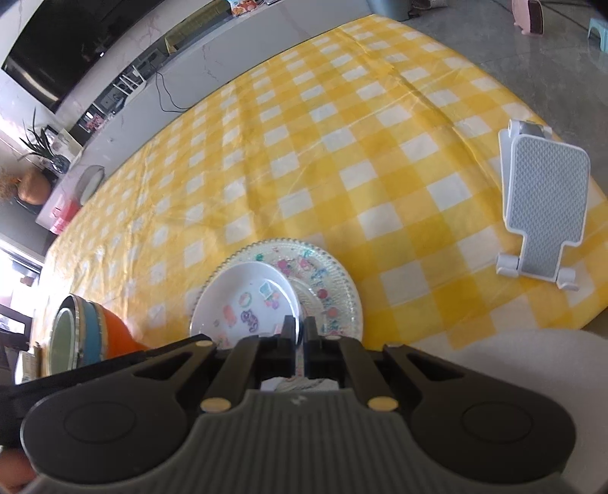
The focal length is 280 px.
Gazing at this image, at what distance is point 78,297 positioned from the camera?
0.228 metres

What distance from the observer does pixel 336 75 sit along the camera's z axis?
1.121ft

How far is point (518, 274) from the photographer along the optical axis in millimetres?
155

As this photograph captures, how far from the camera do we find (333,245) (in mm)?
236

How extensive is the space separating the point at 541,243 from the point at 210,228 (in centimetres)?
31.7

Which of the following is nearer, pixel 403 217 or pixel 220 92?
pixel 403 217

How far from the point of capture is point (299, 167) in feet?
0.954

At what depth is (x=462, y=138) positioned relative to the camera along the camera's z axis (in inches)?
8.68

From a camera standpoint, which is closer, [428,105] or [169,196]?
[428,105]

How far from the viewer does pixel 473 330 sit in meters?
0.162

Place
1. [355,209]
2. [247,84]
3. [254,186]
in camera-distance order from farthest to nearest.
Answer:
1. [247,84]
2. [254,186]
3. [355,209]

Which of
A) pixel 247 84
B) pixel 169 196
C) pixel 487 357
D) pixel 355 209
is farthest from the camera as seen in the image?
pixel 247 84

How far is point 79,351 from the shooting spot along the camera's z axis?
19.0cm

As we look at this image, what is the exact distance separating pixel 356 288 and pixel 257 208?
0.475ft

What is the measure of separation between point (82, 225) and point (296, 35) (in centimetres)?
149.5

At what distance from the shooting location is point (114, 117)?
1.415 m

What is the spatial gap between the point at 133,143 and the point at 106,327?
1885 mm

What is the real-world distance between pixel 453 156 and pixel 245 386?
246 millimetres

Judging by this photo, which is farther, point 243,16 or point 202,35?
point 202,35

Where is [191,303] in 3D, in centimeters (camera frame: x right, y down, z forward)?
(-11.4, 5.0, 28.1)

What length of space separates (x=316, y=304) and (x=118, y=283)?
328 millimetres

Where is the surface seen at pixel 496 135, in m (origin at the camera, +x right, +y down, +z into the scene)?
(0.185, -0.114, 0.205)

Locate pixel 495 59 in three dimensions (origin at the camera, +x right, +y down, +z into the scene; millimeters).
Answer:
(779, -785, 726)
